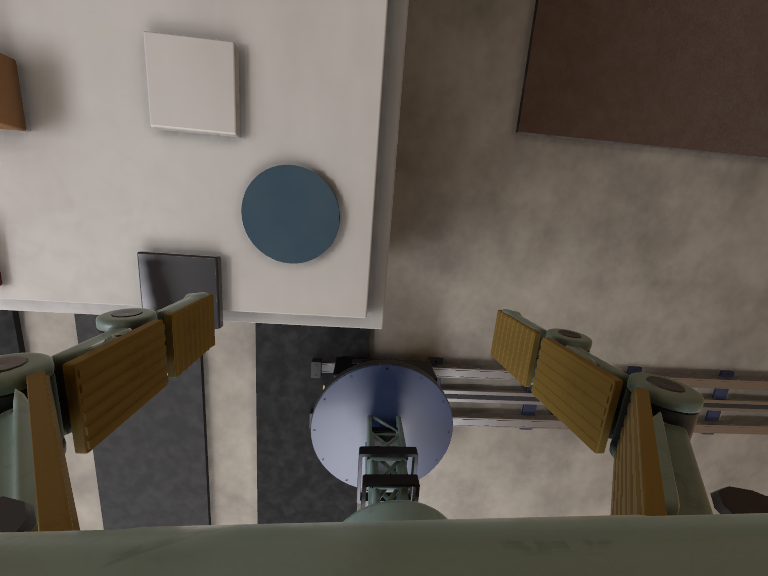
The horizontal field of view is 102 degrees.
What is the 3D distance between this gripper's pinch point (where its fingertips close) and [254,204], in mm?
170

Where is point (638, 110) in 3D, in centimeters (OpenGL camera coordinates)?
(91.7, 64.0, -111.9)

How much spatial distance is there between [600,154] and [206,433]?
1.918 m

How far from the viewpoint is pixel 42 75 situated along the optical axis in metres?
0.260

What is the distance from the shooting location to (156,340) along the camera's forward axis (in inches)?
5.21

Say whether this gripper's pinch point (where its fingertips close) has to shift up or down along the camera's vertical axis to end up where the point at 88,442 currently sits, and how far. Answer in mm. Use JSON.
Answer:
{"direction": "down", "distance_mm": 26}

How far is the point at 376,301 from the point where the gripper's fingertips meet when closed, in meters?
0.149

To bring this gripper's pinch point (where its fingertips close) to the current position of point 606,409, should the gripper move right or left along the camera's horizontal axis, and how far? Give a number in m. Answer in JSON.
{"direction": "right", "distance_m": 0.099}

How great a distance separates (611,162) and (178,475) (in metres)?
2.152

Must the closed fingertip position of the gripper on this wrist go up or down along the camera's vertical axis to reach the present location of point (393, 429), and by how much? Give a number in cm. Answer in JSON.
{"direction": "down", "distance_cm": 42.9}

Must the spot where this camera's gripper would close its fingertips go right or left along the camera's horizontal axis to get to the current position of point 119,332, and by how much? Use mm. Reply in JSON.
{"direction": "left", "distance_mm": 87}

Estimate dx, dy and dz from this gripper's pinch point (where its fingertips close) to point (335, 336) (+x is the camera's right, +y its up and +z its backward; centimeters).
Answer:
(-17.7, -16.7, -102.8)

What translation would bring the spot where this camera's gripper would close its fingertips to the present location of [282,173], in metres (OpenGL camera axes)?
(-0.078, 0.128, -0.084)

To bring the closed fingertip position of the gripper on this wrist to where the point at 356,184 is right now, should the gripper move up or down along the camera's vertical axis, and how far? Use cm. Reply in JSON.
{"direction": "up", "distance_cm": 12.2}

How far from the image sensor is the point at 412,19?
40.78 inches

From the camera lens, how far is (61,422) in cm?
10.0

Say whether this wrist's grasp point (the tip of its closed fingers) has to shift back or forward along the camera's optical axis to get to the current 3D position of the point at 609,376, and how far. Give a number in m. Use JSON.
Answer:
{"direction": "back", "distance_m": 0.080}

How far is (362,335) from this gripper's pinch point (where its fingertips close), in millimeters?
1050

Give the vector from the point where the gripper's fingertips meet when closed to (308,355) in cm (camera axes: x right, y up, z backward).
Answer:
(-28.6, -24.5, -103.8)

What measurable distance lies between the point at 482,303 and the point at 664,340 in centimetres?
84.4
